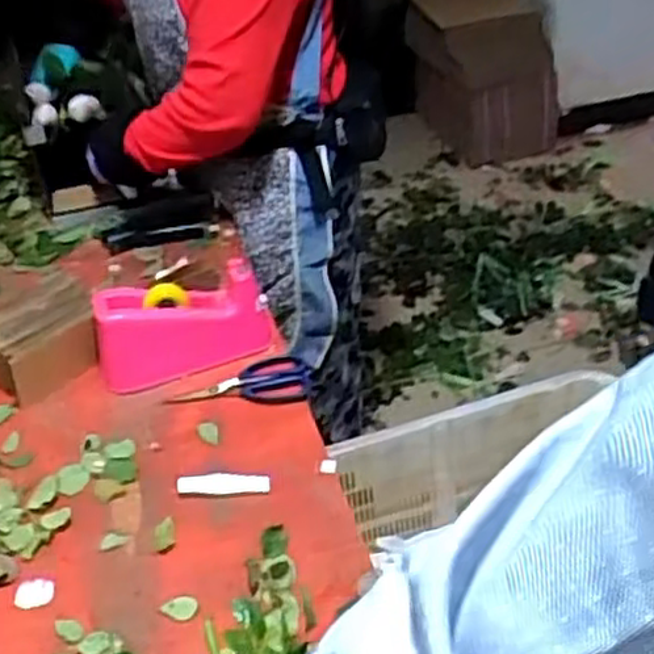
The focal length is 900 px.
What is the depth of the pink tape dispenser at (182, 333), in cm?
106.9
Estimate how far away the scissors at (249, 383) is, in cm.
104.2
